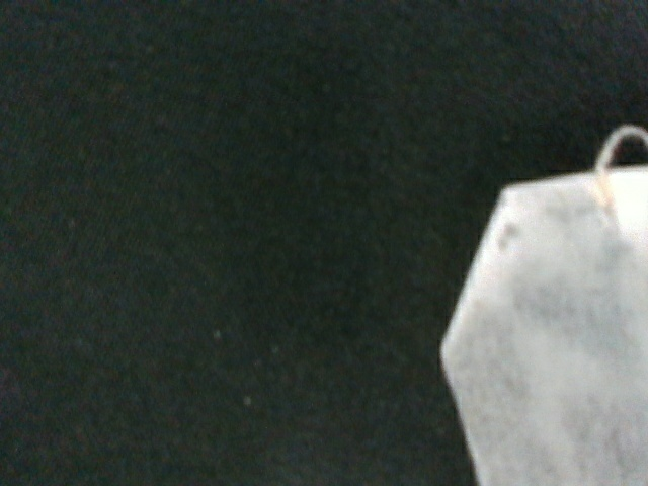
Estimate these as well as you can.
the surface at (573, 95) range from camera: 67 mm.
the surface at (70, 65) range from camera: 69 mm.
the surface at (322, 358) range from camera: 68 mm.
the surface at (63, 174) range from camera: 69 mm.
